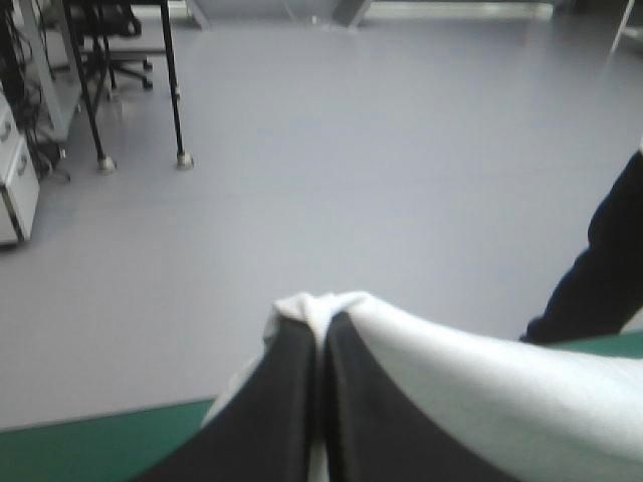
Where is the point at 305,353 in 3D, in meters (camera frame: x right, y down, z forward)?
(-0.002, 0.026, 0.094)

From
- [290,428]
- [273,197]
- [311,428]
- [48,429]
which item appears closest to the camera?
[290,428]

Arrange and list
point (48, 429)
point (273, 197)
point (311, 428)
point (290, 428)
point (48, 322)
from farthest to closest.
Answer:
point (273, 197) > point (48, 322) > point (48, 429) > point (311, 428) > point (290, 428)

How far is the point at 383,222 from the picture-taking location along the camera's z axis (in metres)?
1.768

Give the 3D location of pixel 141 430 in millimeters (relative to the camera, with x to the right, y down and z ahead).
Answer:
(-163, 199, 465)

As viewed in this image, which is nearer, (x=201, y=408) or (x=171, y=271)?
(x=201, y=408)

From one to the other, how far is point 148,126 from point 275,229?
1.026 m

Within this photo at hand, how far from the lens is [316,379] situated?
0.346ft

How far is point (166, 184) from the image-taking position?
1944mm

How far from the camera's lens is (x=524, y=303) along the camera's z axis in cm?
148.8

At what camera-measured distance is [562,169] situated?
7.000ft

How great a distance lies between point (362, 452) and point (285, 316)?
0.052 metres

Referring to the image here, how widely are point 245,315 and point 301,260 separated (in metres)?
0.276

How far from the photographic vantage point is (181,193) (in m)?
1.894

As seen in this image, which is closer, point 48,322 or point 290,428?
point 290,428

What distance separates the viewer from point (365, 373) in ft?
0.287

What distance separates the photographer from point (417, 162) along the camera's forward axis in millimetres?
2122

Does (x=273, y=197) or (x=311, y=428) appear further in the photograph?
(x=273, y=197)

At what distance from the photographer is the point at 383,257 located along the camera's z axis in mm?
1617

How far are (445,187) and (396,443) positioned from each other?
6.462 feet

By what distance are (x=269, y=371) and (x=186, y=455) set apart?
0.026 meters

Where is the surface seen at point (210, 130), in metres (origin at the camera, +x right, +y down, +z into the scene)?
(-0.496, -0.401, 2.309)
